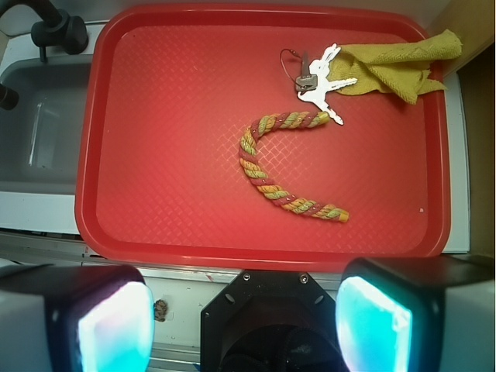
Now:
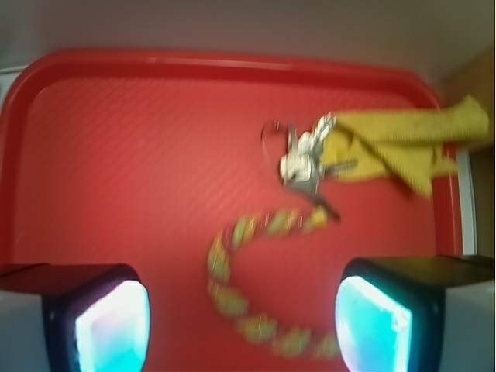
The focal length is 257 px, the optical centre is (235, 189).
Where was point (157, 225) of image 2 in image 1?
[204, 123]
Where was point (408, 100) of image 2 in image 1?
[401, 38]
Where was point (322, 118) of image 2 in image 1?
[328, 48]
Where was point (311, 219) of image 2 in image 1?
[318, 119]
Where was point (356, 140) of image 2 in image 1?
[356, 63]
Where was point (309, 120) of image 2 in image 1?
[320, 52]
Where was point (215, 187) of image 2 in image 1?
[246, 97]
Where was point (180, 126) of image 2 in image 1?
[223, 56]
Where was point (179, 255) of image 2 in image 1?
[219, 143]
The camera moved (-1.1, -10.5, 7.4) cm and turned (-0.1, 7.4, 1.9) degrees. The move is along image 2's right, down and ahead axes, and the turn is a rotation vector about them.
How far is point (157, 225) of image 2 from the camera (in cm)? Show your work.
Same point in image 1: (204, 123)
Lens distortion: small
Corrected for the turn = (204, 123) rotated by (0.1, -7.4, -1.9) degrees = (167, 123)
Shift in y = 123 − 225 = -102 px
Pixels from centre = 123 − 189 = -66 px
Depth = (focal length × move down − pixels from centre × move ahead) / shift = (257 × (-10.5) − (-66) × 7.4) / (-102) = (-2698.5 − (-488.4)) / (-102) = -2210.1 / (-102) = 21.7 cm
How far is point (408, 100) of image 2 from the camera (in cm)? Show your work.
Same point in image 1: (401, 38)
Lens distortion: too large to triangulate
Estimated depth ≈ 24.0 cm
